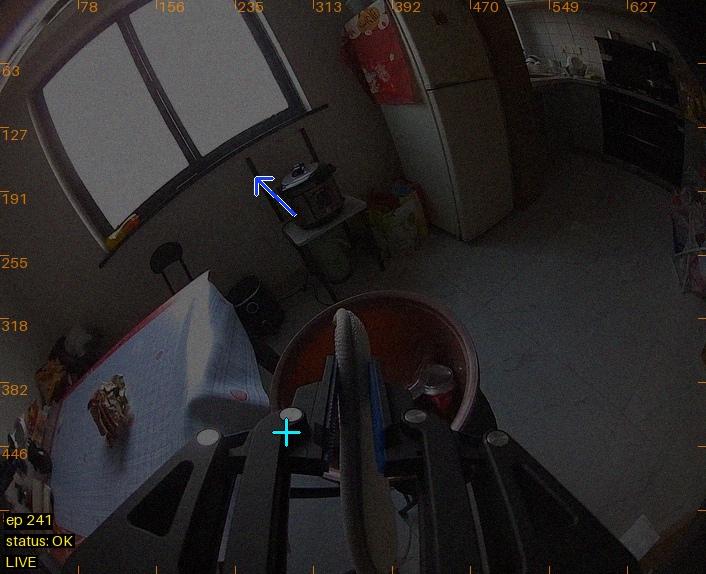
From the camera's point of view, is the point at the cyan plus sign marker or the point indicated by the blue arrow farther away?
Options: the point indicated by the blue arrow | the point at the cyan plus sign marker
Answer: the point indicated by the blue arrow
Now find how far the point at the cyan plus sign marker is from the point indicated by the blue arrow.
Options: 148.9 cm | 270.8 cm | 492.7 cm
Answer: 148.9 cm
